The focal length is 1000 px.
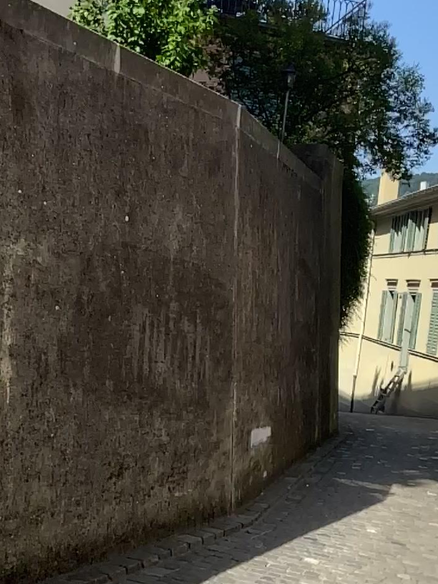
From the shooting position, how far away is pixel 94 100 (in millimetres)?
5022

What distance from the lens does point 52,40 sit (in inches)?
186

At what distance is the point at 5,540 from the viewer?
430cm

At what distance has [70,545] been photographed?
4.76 meters
